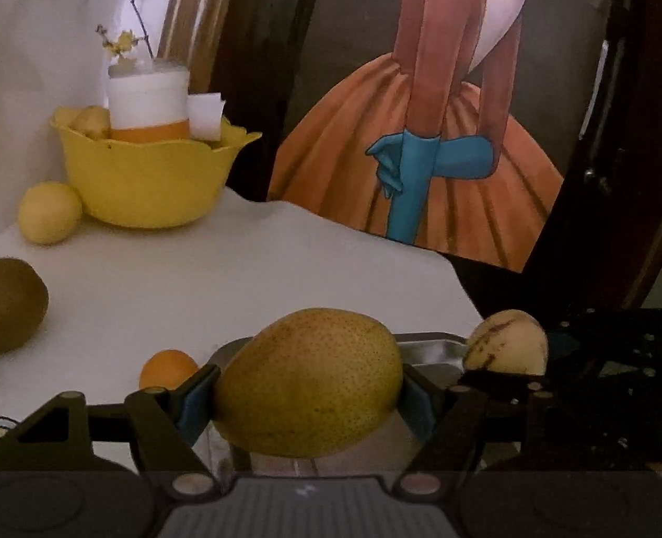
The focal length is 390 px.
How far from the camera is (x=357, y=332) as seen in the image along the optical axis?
125 mm

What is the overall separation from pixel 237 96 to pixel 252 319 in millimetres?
511

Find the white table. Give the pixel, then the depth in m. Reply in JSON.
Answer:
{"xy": [250, 271], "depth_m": 0.344}

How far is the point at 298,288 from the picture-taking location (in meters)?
0.340

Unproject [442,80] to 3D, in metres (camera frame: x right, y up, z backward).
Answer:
(0.211, 0.349, -0.641)

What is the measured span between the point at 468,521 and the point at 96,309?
0.264 metres

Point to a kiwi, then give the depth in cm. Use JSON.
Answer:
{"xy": [1, 305], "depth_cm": 15.9}

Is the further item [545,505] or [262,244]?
[262,244]

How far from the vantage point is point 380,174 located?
2.373 feet

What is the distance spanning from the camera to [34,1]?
20.3cm

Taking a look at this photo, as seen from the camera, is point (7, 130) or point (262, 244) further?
point (262, 244)

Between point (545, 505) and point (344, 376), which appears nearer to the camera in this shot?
point (545, 505)

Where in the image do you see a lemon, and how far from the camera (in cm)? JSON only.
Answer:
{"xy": [49, 211], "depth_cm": 26.4}

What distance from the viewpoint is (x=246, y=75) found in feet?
2.041

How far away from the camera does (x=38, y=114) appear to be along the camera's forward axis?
28.2 cm

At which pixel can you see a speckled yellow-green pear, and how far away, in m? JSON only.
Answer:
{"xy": [308, 379], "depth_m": 0.112}

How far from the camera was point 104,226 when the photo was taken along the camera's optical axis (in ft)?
1.097

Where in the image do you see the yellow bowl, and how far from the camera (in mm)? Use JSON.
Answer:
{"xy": [146, 176], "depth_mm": 293}

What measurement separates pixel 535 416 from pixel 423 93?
2.248 feet

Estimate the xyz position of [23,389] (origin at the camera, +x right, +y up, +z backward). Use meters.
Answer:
(-0.169, -0.066, -0.156)

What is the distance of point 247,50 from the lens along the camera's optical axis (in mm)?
600

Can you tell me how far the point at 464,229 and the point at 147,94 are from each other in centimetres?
66.6
